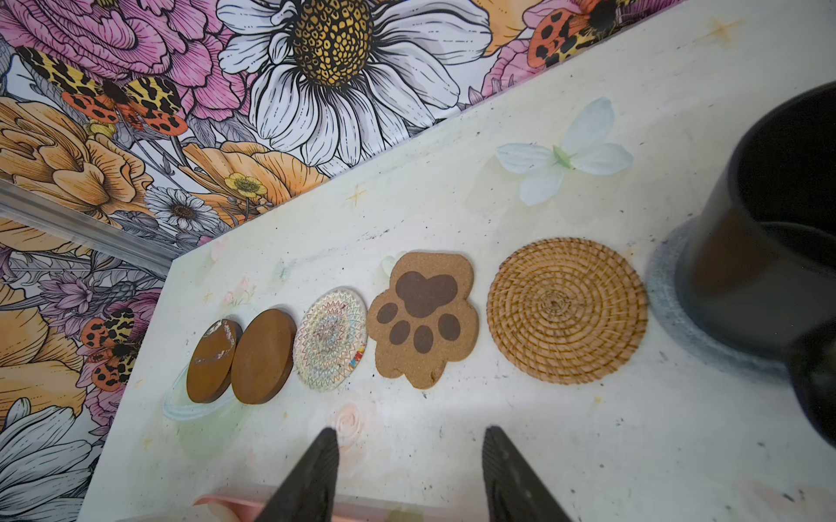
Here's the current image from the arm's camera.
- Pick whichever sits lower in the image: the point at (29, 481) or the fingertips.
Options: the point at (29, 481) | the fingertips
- the point at (29, 481)
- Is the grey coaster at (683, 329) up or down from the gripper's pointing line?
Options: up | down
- down
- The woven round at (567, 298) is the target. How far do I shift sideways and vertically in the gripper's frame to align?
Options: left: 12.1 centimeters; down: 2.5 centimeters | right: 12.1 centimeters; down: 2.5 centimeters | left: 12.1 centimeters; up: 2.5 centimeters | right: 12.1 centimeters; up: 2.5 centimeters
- right: 12.1 centimeters; down: 2.5 centimeters
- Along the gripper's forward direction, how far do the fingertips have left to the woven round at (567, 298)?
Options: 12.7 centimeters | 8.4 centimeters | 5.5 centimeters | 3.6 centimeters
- 12.7 centimeters
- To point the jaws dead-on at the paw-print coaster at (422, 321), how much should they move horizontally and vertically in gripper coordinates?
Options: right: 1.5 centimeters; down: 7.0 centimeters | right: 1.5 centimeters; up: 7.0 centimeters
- right: 1.5 centimeters; down: 7.0 centimeters
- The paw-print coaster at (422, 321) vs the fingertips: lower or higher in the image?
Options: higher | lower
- higher
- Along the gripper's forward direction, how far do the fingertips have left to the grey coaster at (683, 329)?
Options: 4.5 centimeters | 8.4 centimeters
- 8.4 centimeters
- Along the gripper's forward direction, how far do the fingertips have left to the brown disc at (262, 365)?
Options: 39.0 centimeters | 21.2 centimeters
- 21.2 centimeters
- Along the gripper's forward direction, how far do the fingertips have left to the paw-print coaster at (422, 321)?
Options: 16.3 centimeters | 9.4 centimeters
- 16.3 centimeters
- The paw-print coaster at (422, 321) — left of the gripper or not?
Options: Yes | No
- No
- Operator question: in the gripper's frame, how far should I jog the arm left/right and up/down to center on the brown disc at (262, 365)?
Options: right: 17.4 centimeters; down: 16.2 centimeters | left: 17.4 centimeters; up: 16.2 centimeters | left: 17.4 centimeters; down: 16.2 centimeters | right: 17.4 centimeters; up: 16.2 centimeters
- left: 17.4 centimeters; down: 16.2 centimeters
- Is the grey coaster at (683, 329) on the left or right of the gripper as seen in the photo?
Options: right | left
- right
